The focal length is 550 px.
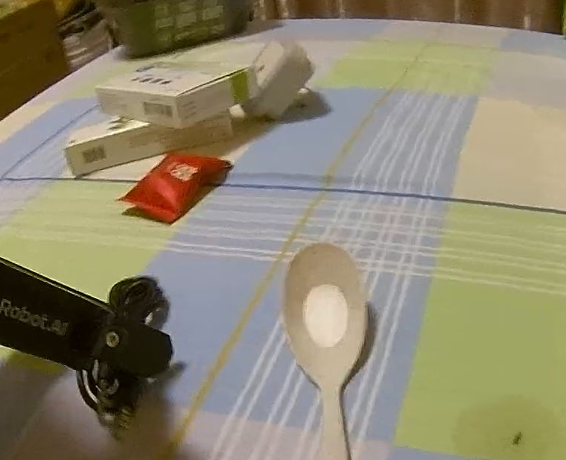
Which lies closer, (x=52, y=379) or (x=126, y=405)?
(x=126, y=405)

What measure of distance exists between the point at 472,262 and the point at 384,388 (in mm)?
92

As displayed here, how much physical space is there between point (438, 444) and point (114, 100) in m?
0.35

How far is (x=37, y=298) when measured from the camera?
135 millimetres

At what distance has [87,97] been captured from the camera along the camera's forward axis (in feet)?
1.92

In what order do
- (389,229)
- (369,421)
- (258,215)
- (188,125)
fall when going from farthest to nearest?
(188,125)
(258,215)
(389,229)
(369,421)

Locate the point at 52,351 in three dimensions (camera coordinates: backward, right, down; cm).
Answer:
(-13.9, -6.2, 3.0)

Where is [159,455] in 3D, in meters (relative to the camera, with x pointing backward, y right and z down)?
(-0.185, -0.046, 0.078)

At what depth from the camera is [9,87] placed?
3.943 feet

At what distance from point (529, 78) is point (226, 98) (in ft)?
0.94

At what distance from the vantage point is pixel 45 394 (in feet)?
0.72

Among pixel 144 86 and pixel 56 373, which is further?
pixel 144 86

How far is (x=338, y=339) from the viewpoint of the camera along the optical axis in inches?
8.65

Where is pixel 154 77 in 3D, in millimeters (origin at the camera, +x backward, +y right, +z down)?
(-415, -99, -121)

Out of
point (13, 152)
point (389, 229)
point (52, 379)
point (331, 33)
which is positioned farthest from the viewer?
point (331, 33)

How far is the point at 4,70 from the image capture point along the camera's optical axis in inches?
46.44

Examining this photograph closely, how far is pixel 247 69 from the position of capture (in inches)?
15.46

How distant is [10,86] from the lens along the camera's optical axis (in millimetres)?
1208

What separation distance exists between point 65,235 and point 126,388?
16.1 centimetres

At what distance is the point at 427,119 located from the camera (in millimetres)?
408

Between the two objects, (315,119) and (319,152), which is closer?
(319,152)

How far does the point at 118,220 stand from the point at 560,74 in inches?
16.72

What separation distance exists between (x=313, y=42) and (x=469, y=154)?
0.34m
